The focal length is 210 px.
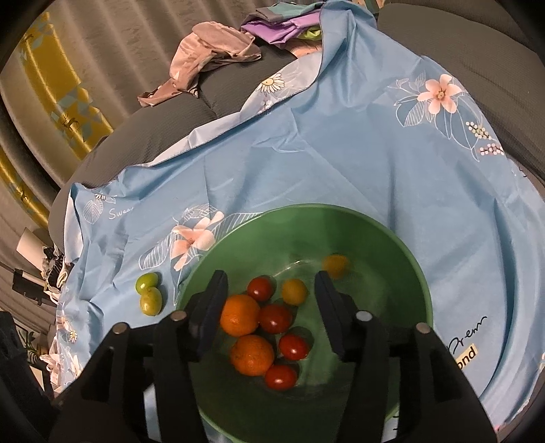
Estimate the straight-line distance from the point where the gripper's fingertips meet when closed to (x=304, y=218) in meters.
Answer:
0.08

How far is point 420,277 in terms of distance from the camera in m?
0.11

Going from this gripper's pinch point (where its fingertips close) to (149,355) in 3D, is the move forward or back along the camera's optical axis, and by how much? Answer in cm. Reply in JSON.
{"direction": "back", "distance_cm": 6.9}

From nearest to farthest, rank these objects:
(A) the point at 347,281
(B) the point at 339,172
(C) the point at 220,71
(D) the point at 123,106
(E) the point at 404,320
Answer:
(E) the point at 404,320 → (A) the point at 347,281 → (B) the point at 339,172 → (C) the point at 220,71 → (D) the point at 123,106

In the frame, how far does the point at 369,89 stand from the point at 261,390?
0.59m

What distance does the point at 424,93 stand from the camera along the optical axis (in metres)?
0.30

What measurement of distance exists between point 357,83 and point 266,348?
0.55 meters

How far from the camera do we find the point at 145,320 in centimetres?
25.9

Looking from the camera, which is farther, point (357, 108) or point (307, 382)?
point (357, 108)

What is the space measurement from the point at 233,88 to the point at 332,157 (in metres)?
0.33

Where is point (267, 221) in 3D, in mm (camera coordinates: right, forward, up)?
(-6, 200, 1)

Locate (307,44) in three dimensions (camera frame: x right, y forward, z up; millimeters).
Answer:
(91, 409, 488)

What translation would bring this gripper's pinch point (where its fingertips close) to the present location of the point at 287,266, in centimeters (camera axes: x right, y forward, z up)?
(1.4, 9.9, -1.2)

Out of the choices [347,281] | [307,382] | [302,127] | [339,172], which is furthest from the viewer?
[302,127]

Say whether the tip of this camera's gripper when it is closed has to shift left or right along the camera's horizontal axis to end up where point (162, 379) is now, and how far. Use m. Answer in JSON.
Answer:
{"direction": "left", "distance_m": 0.033}

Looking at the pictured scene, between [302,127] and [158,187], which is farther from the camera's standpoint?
[158,187]

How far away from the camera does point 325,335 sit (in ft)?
0.58

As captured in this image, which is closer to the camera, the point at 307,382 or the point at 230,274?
the point at 307,382

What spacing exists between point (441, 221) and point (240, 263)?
9.86 inches

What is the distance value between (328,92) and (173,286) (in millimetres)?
509

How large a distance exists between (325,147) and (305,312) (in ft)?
0.92

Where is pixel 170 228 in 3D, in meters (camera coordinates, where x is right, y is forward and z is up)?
(-0.191, 0.355, -0.011)

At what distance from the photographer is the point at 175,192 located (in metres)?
0.43

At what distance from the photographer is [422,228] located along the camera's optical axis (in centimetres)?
20.8

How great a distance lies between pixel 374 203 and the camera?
0.25 metres

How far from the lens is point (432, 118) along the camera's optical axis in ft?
0.96

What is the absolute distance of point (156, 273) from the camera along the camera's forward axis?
0.976 feet
